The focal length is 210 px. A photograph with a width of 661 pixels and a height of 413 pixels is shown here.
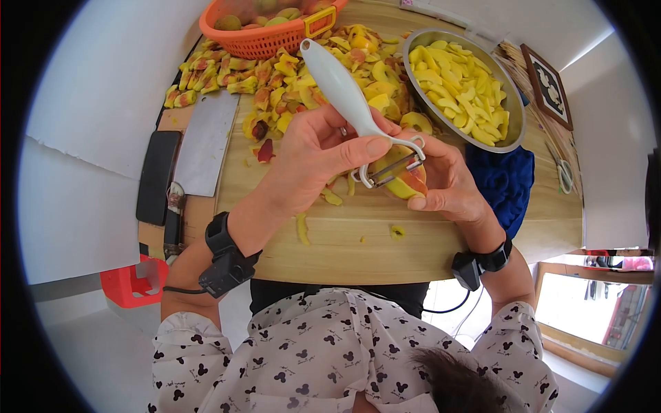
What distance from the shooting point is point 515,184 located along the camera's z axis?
0.844ft

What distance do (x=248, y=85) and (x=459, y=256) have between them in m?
0.40

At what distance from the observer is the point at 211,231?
19.6 cm

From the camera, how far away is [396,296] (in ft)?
1.48

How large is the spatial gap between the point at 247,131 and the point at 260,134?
0.80 inches

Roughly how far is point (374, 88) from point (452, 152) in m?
0.14

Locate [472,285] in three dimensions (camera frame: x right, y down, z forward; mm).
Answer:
(195, 123, 251)

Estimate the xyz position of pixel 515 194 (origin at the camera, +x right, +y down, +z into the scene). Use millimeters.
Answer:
(290, -12, 263)

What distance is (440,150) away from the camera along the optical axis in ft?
0.64

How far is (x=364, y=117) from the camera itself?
15.4cm

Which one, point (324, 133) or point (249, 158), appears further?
point (249, 158)

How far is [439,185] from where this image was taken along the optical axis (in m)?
0.24

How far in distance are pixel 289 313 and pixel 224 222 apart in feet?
0.70

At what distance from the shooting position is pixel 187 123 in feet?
0.92

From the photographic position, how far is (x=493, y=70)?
27.3cm

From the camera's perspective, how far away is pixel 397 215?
0.947 feet

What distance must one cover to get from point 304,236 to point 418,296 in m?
0.38

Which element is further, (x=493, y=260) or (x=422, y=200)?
(x=493, y=260)

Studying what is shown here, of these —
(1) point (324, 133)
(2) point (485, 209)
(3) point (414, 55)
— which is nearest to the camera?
(1) point (324, 133)

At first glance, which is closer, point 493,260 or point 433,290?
point 493,260

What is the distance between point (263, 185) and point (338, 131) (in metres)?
0.09

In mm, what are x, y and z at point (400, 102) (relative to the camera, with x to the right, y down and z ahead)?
(86, -141, 268)

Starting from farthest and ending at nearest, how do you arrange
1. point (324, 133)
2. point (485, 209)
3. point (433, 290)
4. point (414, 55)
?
point (433, 290), point (414, 55), point (485, 209), point (324, 133)
